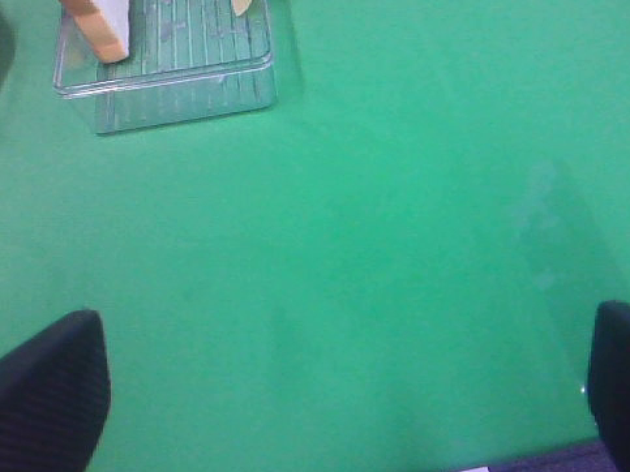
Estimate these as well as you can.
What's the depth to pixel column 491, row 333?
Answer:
33.7 cm
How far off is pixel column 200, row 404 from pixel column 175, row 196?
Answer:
12.9 cm
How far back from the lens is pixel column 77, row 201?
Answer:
40.3 cm
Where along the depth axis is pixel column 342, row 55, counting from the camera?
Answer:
44.7 cm
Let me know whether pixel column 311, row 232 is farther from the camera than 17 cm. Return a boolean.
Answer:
true
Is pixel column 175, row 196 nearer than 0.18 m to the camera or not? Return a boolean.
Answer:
false
